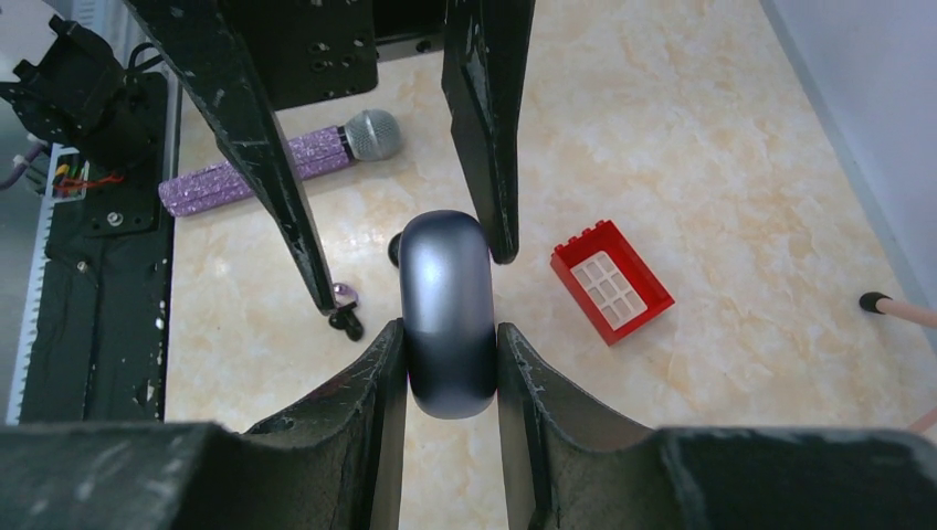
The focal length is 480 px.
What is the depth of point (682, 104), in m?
0.54
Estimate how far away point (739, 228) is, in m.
0.48
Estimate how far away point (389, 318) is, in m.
0.45
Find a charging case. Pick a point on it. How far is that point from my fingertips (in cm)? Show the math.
Where the fingertips would meet: pixel (456, 334), depth: about 14.9 cm
Charging case: pixel (446, 276), depth: about 13.5 cm
Forward = object depth - fingertip depth = 13.5 - 14.9 = -1.4 cm
Right of the fingertips: about -0.2 cm
Down from the fingertips: about -1.8 cm
Total distance = sqrt(forward^2 + right^2 + down^2) = sqrt((-1.4)^2 + (-0.2)^2 + (-1.8)^2) = 2.3 cm
